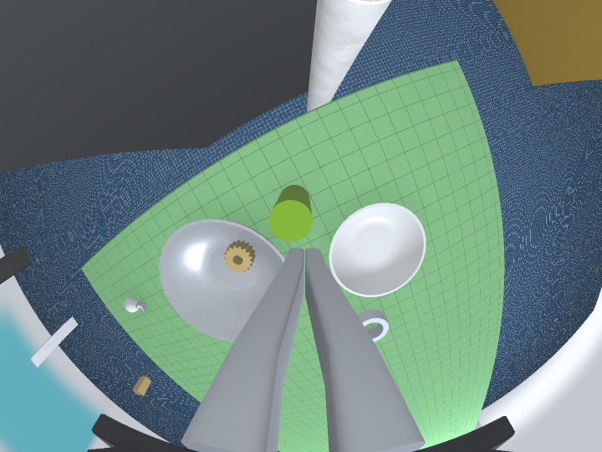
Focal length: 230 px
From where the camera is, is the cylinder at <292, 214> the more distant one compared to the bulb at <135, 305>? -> no
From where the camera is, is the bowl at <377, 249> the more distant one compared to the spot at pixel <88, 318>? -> no
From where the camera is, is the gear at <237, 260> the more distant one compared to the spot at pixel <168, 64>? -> no
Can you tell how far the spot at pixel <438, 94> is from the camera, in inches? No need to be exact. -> The camera is 8 inches from the spot at pixel <438, 94>.
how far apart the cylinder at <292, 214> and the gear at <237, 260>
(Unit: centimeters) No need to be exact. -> It's about 11 centimeters.
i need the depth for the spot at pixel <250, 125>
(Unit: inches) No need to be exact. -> Depth: 43 inches.
